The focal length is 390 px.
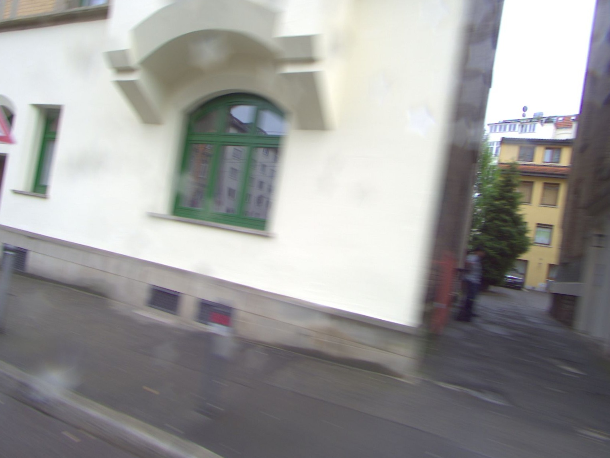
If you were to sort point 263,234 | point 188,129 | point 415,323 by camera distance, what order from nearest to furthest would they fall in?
1. point 415,323
2. point 263,234
3. point 188,129

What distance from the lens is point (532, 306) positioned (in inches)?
674

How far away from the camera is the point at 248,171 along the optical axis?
5925 millimetres

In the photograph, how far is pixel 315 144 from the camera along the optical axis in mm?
5214

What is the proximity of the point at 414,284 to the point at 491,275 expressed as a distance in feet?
56.0

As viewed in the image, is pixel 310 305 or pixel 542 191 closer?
pixel 310 305

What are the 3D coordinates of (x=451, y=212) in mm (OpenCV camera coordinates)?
(2655, -282, 7283)

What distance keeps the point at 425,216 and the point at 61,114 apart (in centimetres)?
691

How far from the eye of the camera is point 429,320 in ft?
18.0

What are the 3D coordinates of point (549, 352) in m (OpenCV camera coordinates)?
(4.33, 2.11, 7.11)

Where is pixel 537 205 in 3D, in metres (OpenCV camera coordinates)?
(17.60, -1.66, 30.61)

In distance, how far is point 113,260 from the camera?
633 centimetres

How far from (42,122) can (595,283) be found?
1319 cm

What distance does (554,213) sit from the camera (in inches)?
1186

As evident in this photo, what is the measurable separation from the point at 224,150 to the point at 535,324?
964 cm

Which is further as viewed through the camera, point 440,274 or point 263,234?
point 440,274

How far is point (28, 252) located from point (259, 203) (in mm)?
4690

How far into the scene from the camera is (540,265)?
98.6 ft

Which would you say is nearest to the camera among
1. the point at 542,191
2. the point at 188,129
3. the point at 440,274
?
the point at 188,129

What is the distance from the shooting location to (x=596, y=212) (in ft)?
32.4

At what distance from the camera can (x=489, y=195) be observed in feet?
68.6

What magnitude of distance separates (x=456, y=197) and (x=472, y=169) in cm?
382
